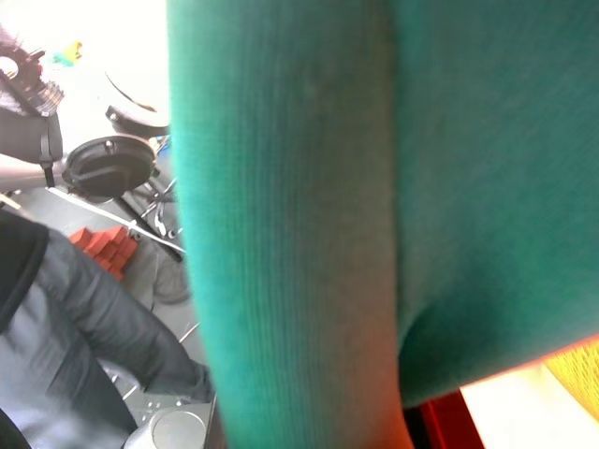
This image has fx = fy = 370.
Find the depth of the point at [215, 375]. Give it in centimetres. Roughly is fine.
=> around 6 cm
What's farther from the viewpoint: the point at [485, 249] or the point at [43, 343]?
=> the point at [43, 343]
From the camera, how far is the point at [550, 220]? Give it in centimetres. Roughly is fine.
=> around 7 cm
